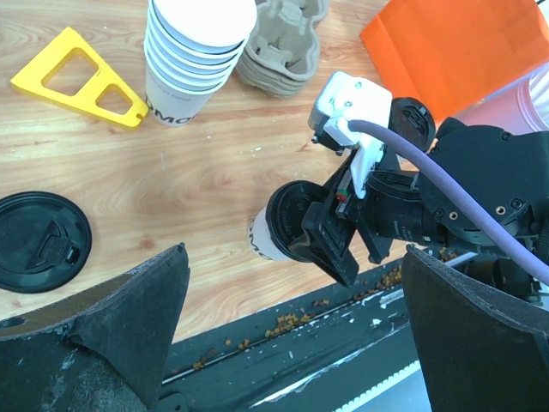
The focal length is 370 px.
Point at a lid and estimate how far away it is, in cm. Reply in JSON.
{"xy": [30, 236], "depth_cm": 33.6}
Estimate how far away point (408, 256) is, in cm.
14.1
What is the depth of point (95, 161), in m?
0.420
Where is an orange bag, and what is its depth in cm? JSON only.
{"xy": [451, 49], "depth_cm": 55.4}
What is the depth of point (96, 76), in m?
0.426
